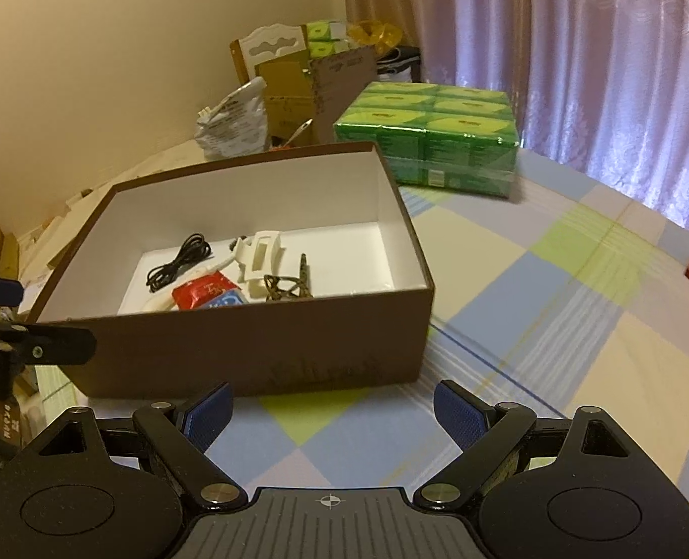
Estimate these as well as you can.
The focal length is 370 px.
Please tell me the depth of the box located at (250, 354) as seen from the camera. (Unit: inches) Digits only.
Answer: 10.6
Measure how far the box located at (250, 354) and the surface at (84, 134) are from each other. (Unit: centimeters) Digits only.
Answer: 145.1
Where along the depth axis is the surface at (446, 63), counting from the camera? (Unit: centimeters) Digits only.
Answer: 130.1
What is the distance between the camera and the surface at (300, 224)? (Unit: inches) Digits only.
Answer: 18.9
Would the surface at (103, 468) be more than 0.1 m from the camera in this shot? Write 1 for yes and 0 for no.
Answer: 0
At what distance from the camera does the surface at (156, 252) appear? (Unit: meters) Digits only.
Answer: 0.475
